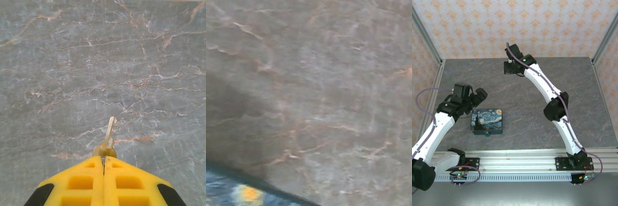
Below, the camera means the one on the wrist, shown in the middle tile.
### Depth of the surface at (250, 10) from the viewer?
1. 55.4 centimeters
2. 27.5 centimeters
2

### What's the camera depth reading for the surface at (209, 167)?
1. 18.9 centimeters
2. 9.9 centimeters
1

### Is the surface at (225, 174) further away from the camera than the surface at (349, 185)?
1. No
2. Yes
1

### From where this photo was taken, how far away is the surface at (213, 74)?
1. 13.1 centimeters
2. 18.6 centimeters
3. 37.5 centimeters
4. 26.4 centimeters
4

